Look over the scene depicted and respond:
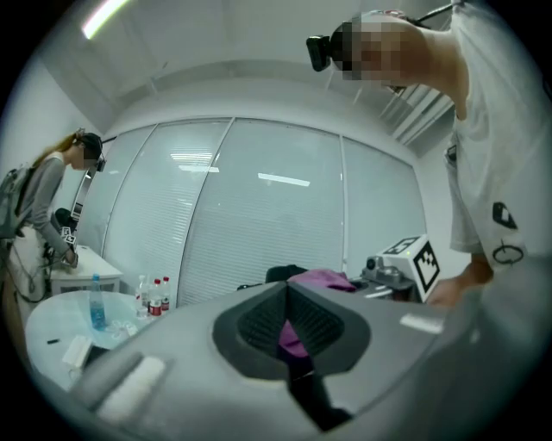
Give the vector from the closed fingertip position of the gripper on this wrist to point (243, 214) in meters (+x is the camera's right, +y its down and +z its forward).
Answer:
(-0.268, -0.084, 0.772)

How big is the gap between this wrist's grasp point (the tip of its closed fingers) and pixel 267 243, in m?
0.751

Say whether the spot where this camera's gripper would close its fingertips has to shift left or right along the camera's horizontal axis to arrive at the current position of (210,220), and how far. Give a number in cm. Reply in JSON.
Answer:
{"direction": "left", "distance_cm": 50.3}

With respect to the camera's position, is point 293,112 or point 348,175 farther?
point 293,112

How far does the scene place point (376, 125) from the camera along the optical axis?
1330 millimetres

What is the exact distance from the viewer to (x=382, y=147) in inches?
47.37

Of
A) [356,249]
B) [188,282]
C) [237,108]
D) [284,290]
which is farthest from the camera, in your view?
[237,108]

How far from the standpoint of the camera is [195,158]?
0.971 m

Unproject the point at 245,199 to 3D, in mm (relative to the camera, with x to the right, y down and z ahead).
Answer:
(-257, -144, 912)

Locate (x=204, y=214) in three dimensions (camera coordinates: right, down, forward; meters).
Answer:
(-0.548, -0.038, 0.857)

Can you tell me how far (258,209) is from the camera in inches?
35.43

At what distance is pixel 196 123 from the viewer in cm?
109.5

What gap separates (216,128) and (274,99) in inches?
31.56

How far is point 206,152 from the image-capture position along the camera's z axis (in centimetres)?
99.1

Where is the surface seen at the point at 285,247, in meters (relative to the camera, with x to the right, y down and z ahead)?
(0.027, 0.189, 0.850)

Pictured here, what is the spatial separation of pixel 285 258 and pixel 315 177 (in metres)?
0.679

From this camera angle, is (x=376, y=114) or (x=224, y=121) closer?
(x=224, y=121)

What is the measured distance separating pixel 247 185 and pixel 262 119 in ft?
2.602

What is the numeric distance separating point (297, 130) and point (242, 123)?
0.563 meters

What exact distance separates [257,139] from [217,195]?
62.4 cm

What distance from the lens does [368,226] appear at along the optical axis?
37.46 inches

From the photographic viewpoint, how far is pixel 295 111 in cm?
120.9

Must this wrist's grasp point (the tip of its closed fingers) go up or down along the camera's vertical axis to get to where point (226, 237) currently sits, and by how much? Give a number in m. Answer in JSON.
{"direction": "down", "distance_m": 0.069}

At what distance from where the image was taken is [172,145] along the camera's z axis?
1.000 metres

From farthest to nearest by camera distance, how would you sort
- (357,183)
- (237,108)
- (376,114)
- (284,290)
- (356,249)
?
(376,114)
(237,108)
(357,183)
(356,249)
(284,290)

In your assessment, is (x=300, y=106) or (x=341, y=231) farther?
(x=300, y=106)

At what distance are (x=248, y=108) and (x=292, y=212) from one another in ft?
4.232
